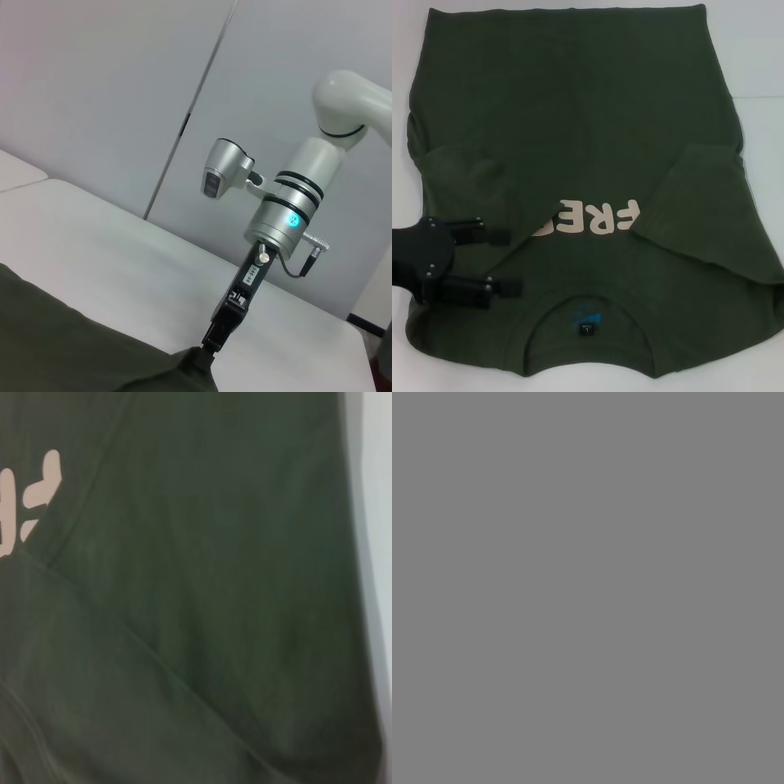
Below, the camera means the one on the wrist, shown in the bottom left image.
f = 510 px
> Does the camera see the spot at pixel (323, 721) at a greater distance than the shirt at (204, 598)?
No.
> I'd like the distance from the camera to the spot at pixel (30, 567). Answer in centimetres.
29.0
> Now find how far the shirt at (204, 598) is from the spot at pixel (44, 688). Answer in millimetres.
111
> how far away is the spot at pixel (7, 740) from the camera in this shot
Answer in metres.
0.296
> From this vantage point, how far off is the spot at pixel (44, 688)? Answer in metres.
0.282
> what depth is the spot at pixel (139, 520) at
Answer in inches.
9.9
